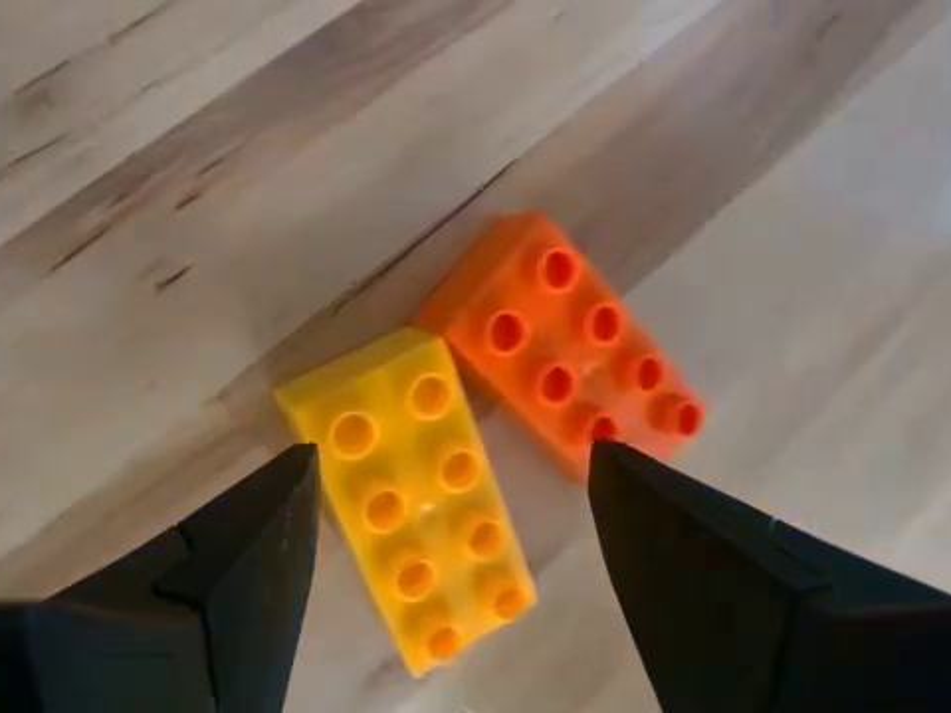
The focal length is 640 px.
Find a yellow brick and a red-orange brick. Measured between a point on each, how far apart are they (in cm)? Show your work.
Yellow brick: at (419, 494), depth ≈ 12.6 cm
Red-orange brick: at (567, 341), depth ≈ 13.3 cm
Difference in the image plane ≈ 4.3 cm
Depth difference = 13.3 - 12.6 = 0.7 cm
Total distance = sqrt(difference in the image plane^2 + depth difference^2) = sqrt(4.3^2 + 0.7^2) = 4.4 cm
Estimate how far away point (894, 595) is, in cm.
5.9
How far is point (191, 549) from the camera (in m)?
0.07
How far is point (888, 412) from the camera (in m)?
0.21
